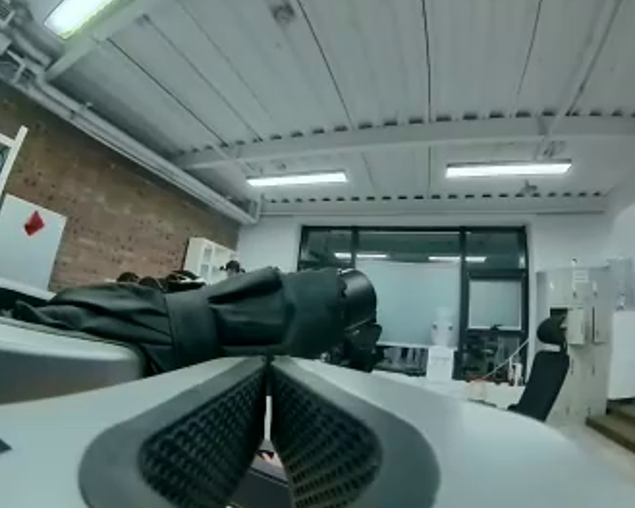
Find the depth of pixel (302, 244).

I'd say 5020 millimetres.

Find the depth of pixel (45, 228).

I'd say 1710 millimetres.

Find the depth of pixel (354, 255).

I'd say 4745 millimetres.

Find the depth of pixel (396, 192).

I'd say 4205 millimetres.

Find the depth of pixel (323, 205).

I'd say 4809 millimetres.

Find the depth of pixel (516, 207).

I'd say 3944 millimetres.

